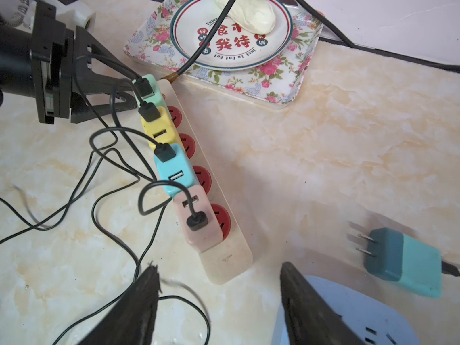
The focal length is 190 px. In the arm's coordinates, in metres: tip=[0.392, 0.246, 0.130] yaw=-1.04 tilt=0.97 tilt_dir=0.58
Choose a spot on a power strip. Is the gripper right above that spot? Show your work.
Power strip: pixel (228, 263)
Spot straight below the gripper: (226, 278)
Error right in the picture ~ 0.002 m
Error up in the picture ~ 0.011 m
Picture right, in the arm's axes = (cos(yaw), sin(yaw)) = (cos(-1.04), sin(-1.04)) = (0.506, -0.862)
Picture up, in the arm's axes = (-sin(yaw), cos(yaw)) = (0.862, 0.506)
Move = error right * picture right + error up * picture up = 0.002 * (0.506, -0.862) + 0.011 * (0.862, 0.506) = (0.010, 0.004) m
Goal = tip + move = (0.392, 0.246) + (0.010, 0.004) = (0.402, 0.250) m
Distance to move = sqrt(0.010**2 + 0.004**2) = 0.011 m
Lined up (within 0.02 m)? 0.011 < 0.02, so yes
